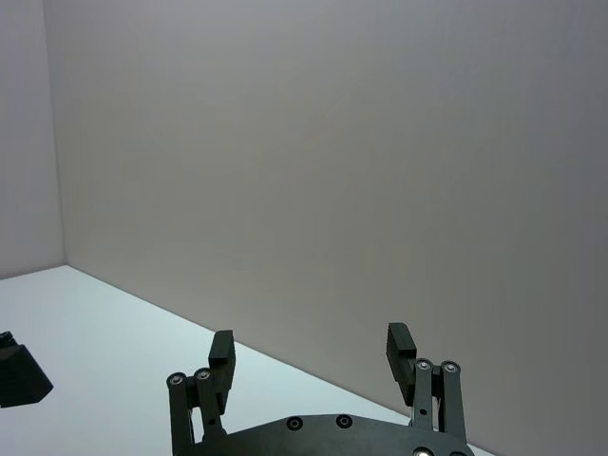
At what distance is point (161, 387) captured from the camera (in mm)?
464

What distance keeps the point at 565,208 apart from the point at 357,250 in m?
0.20

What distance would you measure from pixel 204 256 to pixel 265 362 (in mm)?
183

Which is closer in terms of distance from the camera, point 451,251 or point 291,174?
point 451,251

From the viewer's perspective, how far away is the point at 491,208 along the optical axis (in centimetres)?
35.0

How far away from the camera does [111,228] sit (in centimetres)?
69.1

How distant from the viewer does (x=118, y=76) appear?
0.58 metres

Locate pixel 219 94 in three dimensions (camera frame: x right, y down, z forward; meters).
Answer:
(-0.108, -0.177, 0.492)

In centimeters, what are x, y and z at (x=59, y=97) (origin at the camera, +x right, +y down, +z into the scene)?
(-44.6, -24.2, 68.3)

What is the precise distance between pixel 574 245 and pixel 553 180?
6.0 cm

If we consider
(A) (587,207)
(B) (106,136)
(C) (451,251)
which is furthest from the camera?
(B) (106,136)

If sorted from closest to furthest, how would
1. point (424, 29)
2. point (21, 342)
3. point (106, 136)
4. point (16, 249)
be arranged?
point (424, 29) → point (21, 342) → point (106, 136) → point (16, 249)

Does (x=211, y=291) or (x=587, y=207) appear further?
(x=211, y=291)

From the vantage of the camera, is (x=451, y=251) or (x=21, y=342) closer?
(x=451, y=251)

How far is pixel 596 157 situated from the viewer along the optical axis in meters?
0.30

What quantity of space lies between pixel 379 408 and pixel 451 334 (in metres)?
0.14

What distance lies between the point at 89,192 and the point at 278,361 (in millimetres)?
481

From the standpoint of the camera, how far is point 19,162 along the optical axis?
2.162ft

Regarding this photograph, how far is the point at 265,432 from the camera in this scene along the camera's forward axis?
9.6 cm

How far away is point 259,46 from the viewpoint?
445 mm

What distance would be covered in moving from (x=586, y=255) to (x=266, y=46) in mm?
392

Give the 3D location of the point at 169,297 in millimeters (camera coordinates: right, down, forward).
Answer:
(-227, 119, 642)

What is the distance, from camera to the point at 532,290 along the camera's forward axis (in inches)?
13.63
